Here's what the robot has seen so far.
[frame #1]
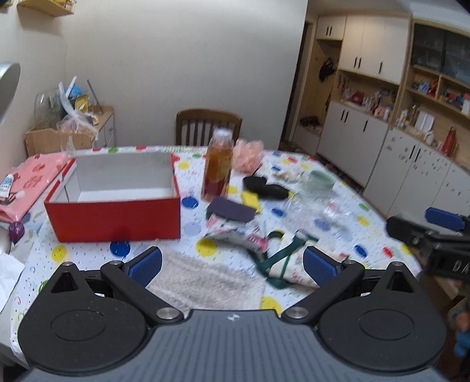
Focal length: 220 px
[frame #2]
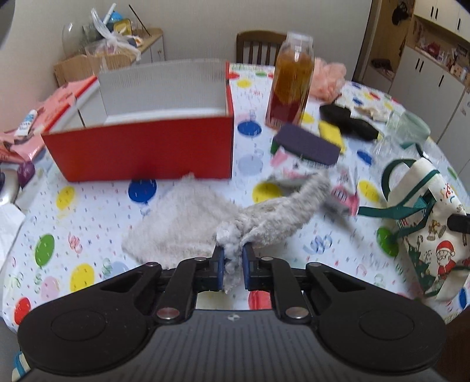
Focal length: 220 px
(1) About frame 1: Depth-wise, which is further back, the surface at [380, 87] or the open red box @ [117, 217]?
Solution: Of the surface at [380, 87] and the open red box @ [117, 217], the one with the larger depth is the surface at [380, 87].
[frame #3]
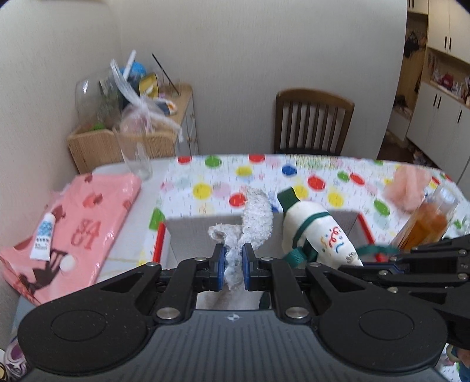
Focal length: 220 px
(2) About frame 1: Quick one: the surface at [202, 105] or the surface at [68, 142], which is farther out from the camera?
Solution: Ranking the surface at [68, 142] and the surface at [202, 105] by depth, the farther comes out as the surface at [202, 105].
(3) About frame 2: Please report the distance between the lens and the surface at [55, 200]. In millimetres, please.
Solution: The image puts the surface at [55, 200] at a depth of 272 millimeters.
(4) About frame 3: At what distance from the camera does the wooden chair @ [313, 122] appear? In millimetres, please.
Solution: The range from the camera to the wooden chair @ [313, 122] is 1142 millimeters.
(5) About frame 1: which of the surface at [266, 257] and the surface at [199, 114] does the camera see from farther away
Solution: Comparing the surface at [266, 257] with the surface at [199, 114], the object at greater depth is the surface at [199, 114].
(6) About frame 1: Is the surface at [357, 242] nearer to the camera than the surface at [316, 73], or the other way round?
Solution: Out of the surface at [316, 73] and the surface at [357, 242], closest to the camera is the surface at [357, 242].
